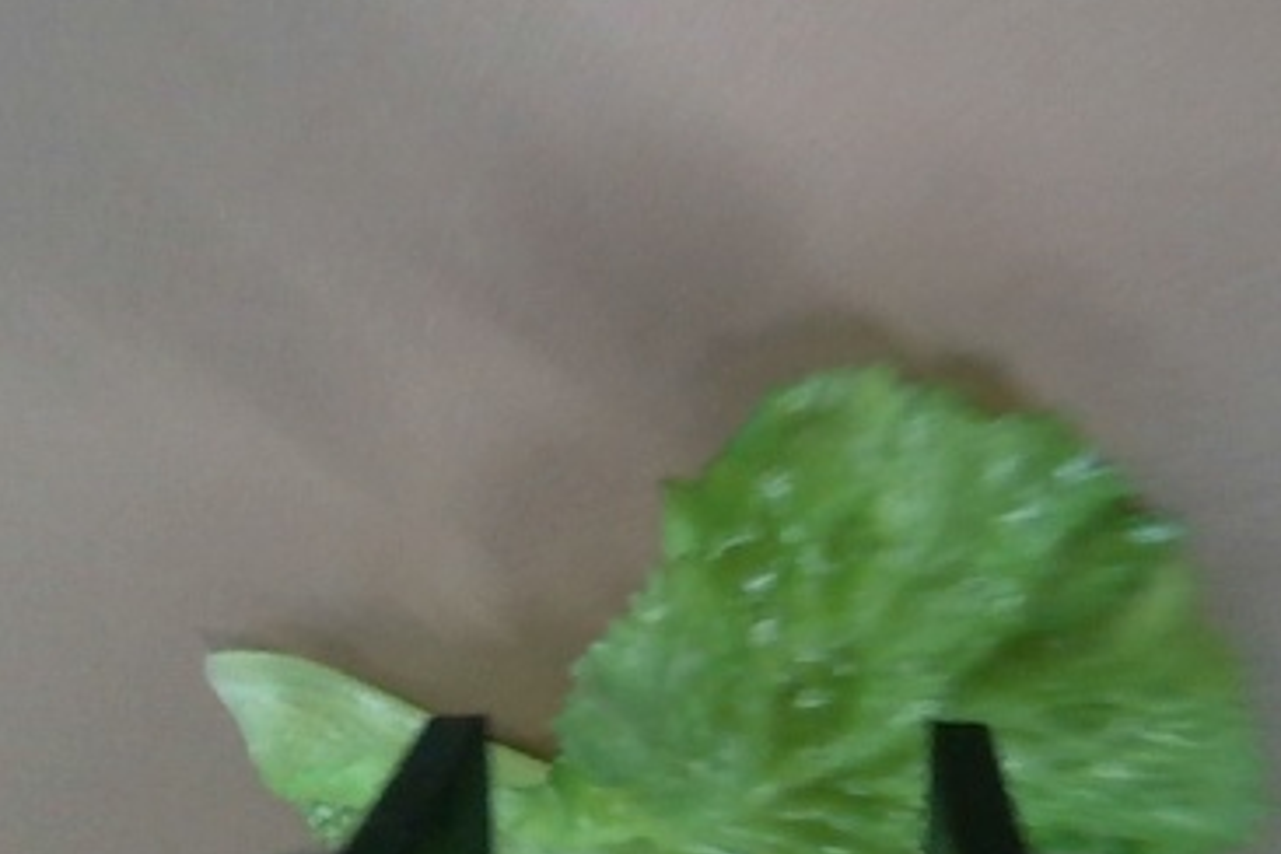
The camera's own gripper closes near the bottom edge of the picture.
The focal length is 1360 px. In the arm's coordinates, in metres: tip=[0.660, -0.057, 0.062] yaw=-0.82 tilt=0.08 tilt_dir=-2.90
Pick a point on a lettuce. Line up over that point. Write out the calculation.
Lettuce: pixel (848, 698)
Going straight down, the gripper lands at: (736, 667)
Offset right in the image ≈ 0.019 m
Offset up in the image ≈ -0.005 m
Image right, in the arm's axes = (cos(yaw), sin(yaw)) = (cos(-0.82), sin(-0.82)) = (0.682, -0.731)
Image up, in the arm's axes = (-sin(yaw), cos(yaw)) = (0.731, 0.682)
Move = offset right * image right + offset up * image up = 0.019 * (0.682, -0.731) + (-0.005) * (0.731, 0.682) = (0.009, -0.017) m
New position = tip + move = (0.660, -0.057) + (0.009, -0.017) = (0.669, -0.074) m
Length of the move = sqrt(0.009^2 + (-0.017)^2) = 0.019 m
Already lined up (within 0.02 m)? 0.019 < 0.02, so yes
